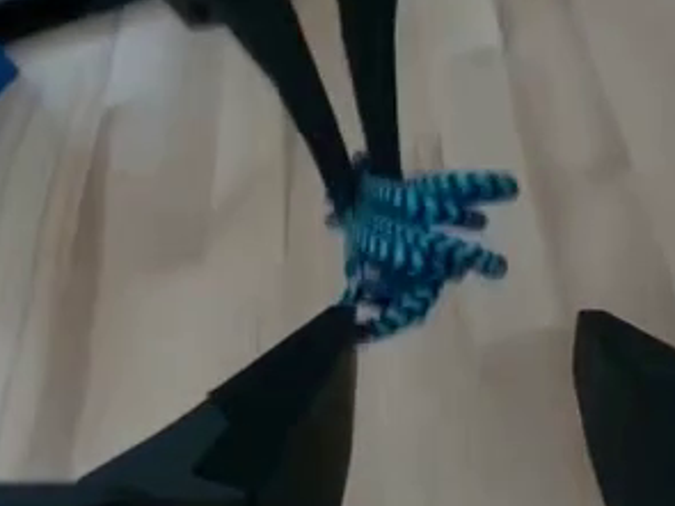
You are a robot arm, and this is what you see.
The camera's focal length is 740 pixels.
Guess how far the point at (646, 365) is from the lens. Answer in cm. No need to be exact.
8 cm
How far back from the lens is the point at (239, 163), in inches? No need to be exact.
18 in
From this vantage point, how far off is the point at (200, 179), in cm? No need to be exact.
46 cm
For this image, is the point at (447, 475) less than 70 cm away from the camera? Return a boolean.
true
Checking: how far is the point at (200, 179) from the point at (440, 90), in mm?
155 mm
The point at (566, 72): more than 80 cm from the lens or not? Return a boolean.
false
